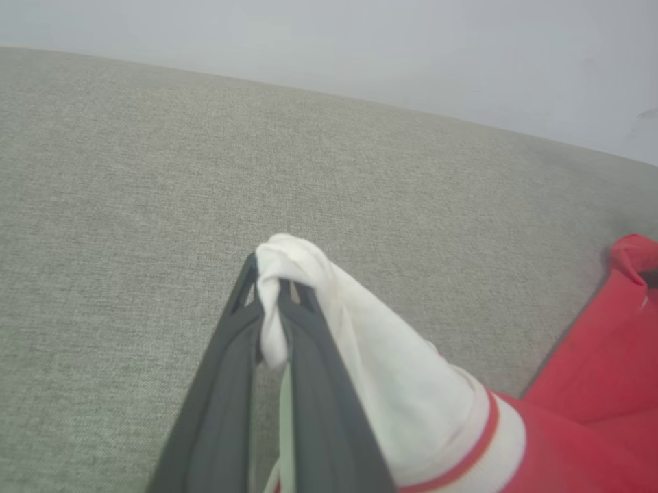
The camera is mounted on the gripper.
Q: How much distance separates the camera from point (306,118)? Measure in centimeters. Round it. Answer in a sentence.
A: Its depth is about 31cm.
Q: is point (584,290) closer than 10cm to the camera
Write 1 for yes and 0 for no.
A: 0
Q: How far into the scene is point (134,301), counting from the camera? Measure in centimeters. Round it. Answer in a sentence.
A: Point (134,301) sits about 15cm away.
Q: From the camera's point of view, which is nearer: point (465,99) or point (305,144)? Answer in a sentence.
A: Point (305,144) is closest.
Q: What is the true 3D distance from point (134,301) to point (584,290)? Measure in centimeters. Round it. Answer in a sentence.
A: I'd say 29cm.
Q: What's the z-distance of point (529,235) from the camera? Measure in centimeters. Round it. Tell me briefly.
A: About 28cm from the camera.
